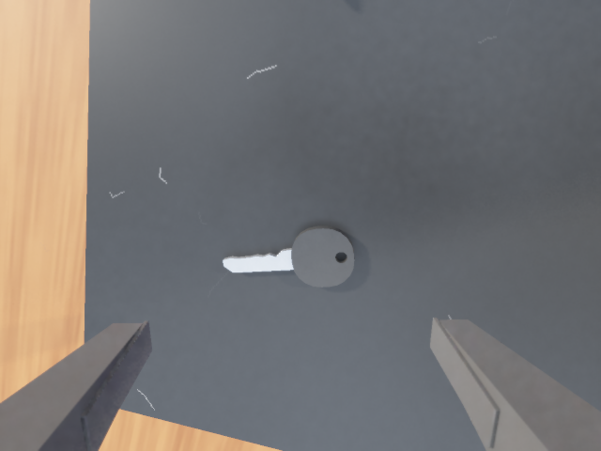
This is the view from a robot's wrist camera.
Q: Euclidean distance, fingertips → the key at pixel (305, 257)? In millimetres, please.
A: The straight-line distance between the gripper tips and the key at pixel (305, 257) is 45 millimetres.
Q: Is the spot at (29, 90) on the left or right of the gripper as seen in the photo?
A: From the hand's current position, the spot at (29, 90) is to the left.
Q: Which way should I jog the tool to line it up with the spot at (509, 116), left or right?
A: To reach the spot at (509, 116), the hand has to go right.
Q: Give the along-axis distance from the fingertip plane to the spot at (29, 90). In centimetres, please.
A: Looking down the gripper's axis, the fingertips are behind the spot at (29, 90) by 6.1 centimetres.
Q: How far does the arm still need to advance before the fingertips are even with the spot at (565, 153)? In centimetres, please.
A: Along the gripper's pointing direction, the spot at (565, 153) lies ahead of the fingertips by 3.6 centimetres.
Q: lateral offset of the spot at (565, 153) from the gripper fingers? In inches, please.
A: The side-to-side move that centers the gripper on the spot at (565, 153) is 3.2 inches to the right.
